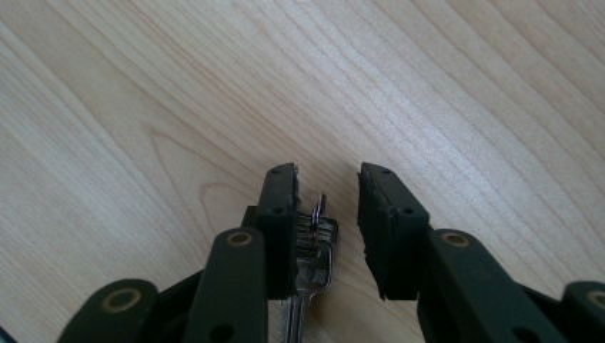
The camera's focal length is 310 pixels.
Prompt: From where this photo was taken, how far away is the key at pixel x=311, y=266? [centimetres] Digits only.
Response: 9.1

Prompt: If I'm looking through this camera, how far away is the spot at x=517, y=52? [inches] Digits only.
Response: 4.4

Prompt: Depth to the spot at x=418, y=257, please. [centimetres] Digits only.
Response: 7.3

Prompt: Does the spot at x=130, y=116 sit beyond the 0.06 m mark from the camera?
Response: yes

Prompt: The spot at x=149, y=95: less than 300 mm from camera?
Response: yes

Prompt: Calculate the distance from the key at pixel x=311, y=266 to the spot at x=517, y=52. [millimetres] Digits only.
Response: 105

